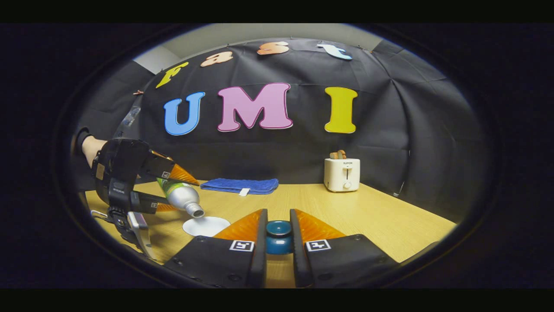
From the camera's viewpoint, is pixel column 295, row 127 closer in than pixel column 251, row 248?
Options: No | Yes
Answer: No
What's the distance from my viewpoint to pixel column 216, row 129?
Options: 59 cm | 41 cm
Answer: 59 cm
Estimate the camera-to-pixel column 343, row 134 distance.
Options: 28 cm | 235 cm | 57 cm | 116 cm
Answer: 57 cm
